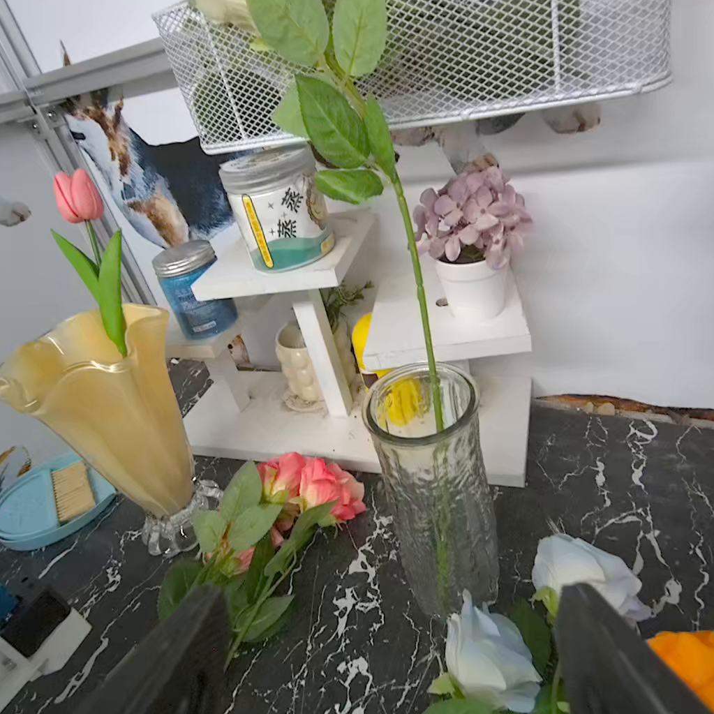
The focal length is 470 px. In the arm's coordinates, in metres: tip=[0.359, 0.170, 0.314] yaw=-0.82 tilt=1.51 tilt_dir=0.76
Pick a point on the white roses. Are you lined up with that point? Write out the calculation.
White roses: at (491, 656)
Spot straight below the gripper: below the image
Offset right in the image ~ 0.015 m
Offset up in the image ~ 0.108 m
Image right, in the arm's axes = (cos(yaw), sin(yaw)) = (cos(-0.82), sin(-0.82)) = (0.682, -0.731)
Image up, in the arm's axes = (-sin(yaw), cos(yaw)) = (0.731, 0.682)
Move = offset right * image right + offset up * image up = 0.015 * (0.682, -0.731) + 0.108 * (0.731, 0.682) = (0.089, 0.063) m
Target = tip + move = (0.359, 0.170) + (0.089, 0.063) = (0.448, 0.233) m
Distance to move = sqrt(0.089**2 + 0.063**2) = 0.109 m
Lined up (within 0.02 m)? 0.109 >= 0.02, so no
